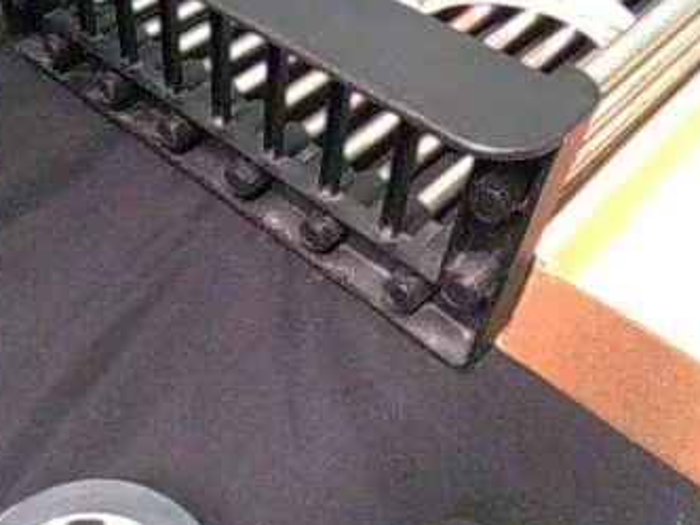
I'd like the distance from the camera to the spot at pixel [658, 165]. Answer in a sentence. The distance between the lens and the spot at pixel [658, 165] is 0.267 meters.
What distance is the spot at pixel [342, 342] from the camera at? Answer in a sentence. The spot at pixel [342, 342] appears at a camera distance of 0.235 meters.
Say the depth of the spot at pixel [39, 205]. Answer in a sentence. The spot at pixel [39, 205] has a depth from the camera of 0.260 meters.
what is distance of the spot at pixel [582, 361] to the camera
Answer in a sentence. From where the picture was taken, the spot at pixel [582, 361] is about 0.219 meters away.
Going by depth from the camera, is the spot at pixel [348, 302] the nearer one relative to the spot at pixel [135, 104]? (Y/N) Y.
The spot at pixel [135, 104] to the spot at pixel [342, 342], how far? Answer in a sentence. distance from the spot at pixel [135, 104] to the spot at pixel [342, 342] is roughly 0.121 meters
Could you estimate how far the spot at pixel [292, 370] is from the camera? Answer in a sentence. Judging by eye, the spot at pixel [292, 370] is 0.228 meters from the camera.
